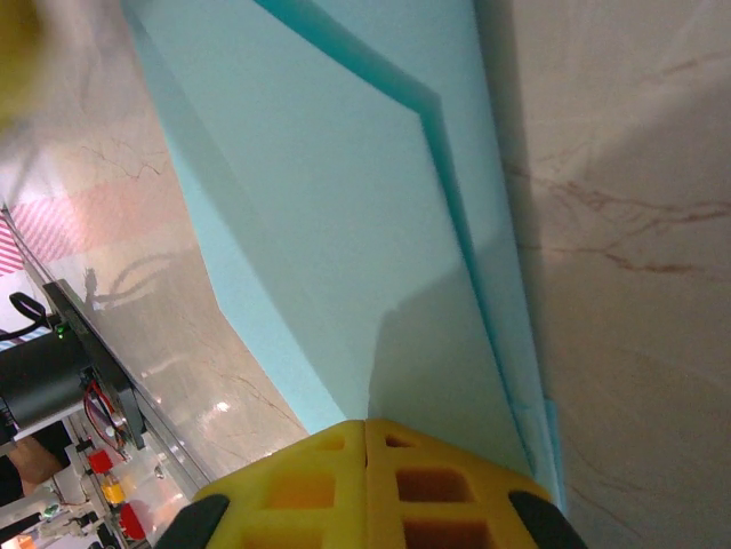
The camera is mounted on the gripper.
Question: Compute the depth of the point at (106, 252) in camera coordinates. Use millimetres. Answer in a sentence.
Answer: The range from the camera to the point at (106, 252) is 214 millimetres.

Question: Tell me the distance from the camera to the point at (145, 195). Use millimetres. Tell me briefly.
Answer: The depth of the point at (145, 195) is 144 millimetres.

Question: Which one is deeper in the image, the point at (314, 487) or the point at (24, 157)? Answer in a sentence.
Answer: Between the point at (24, 157) and the point at (314, 487), the more distant from the lens is the point at (24, 157).

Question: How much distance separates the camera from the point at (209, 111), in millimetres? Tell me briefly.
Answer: The depth at the point at (209, 111) is 94 millimetres.

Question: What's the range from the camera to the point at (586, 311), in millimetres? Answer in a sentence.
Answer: Seen from the camera, the point at (586, 311) lies at a depth of 51 millimetres.

